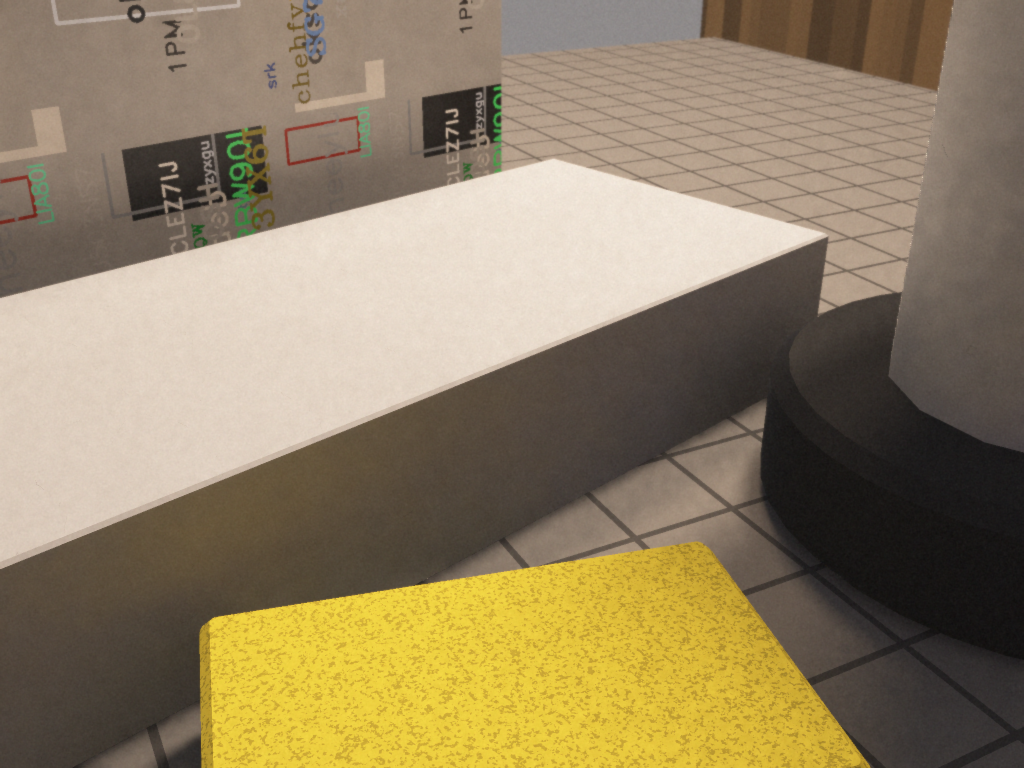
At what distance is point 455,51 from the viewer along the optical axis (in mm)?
395

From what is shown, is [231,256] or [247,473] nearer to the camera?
[247,473]

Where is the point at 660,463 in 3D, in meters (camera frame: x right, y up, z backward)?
(0.041, -0.022, -0.299)

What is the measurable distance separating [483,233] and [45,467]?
0.157 m

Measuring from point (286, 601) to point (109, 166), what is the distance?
16.6 cm

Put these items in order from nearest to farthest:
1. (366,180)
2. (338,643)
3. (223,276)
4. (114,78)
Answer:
(338,643) → (223,276) → (114,78) → (366,180)

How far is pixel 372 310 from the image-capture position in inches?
10.68

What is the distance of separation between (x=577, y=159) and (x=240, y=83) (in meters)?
0.269

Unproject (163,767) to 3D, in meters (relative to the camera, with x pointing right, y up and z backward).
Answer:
(-0.064, -0.071, -0.200)

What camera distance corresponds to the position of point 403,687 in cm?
18.3

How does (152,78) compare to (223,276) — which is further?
(152,78)

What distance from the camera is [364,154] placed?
1.258ft

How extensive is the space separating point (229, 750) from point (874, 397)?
0.546 ft

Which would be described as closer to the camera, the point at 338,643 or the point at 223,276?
the point at 338,643

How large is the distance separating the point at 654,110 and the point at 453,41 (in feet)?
1.047

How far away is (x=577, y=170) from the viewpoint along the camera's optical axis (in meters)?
0.387

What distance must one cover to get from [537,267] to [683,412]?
57mm

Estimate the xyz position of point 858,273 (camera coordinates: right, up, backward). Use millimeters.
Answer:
(137, 44, -430)

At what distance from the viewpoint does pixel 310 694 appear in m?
0.181

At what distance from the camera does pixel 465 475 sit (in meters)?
0.248

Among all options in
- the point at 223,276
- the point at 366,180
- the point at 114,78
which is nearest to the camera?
the point at 223,276

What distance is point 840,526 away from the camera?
24.3 centimetres

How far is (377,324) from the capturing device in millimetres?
264
